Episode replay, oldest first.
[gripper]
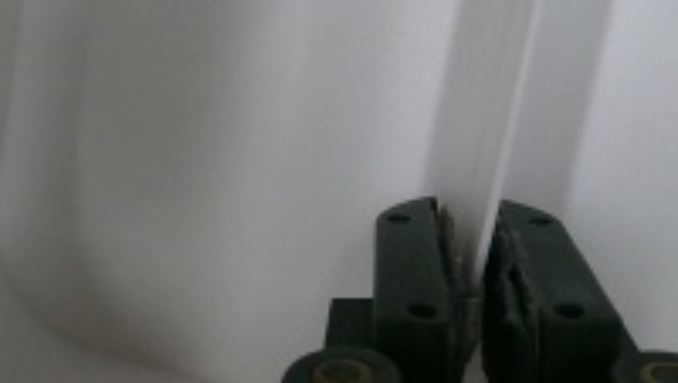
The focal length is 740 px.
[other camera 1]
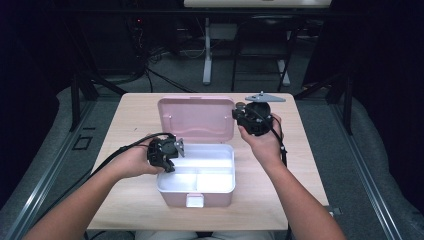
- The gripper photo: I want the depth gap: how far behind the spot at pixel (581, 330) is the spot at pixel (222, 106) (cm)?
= 9.6
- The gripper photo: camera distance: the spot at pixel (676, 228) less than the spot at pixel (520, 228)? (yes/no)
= No.
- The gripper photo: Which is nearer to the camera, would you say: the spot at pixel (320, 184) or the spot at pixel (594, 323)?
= spot at pixel (594, 323)
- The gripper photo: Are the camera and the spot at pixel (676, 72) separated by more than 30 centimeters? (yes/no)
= No.
